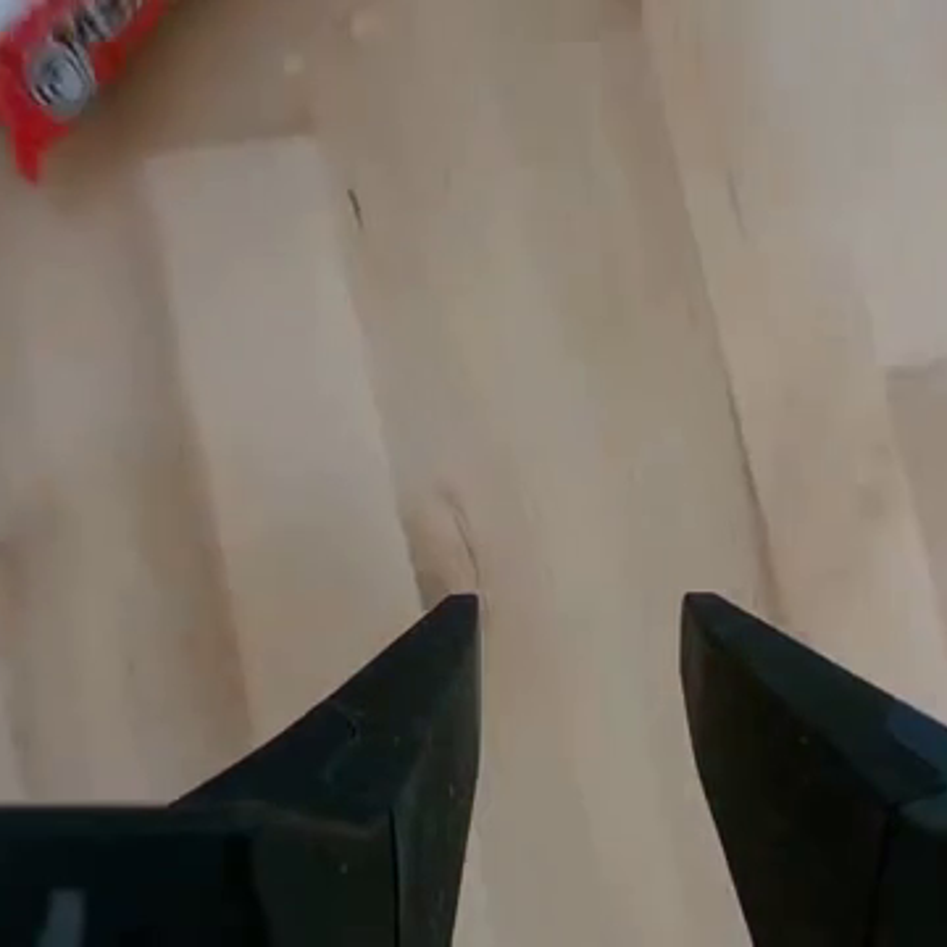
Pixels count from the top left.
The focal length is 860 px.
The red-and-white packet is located 17.1 cm from the end effector's fingertips.
